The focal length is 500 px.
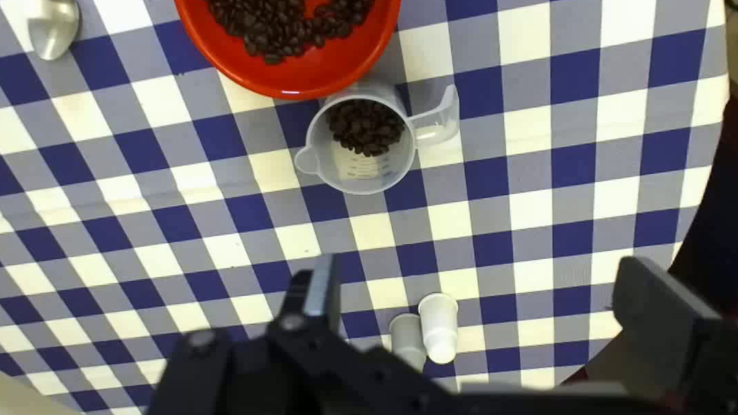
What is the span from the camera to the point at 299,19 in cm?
42.0

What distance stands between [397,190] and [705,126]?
290 millimetres

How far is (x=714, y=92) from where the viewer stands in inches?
17.25

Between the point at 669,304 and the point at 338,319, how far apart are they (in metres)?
0.087

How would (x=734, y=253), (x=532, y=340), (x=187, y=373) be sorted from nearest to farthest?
1. (x=187, y=373)
2. (x=532, y=340)
3. (x=734, y=253)

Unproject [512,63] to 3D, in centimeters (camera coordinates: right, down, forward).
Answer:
(12.5, -12.5, 43.6)

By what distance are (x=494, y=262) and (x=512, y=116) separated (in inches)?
6.75

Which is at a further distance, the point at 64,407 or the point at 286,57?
the point at 64,407

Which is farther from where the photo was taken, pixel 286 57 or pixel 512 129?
pixel 512 129

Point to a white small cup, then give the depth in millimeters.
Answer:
(438,328), 541 millimeters

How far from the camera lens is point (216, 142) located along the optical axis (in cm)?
49.1

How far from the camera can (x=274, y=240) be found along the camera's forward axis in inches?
21.65

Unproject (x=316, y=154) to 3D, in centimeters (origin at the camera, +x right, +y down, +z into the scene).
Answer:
(-4.3, -4.3, 41.2)

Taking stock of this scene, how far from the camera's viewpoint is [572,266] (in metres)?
0.549

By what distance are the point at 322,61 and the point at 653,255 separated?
0.404m

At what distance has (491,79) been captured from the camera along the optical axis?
0.444 metres

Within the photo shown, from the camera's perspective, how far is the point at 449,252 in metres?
0.546

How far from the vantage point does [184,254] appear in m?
0.570
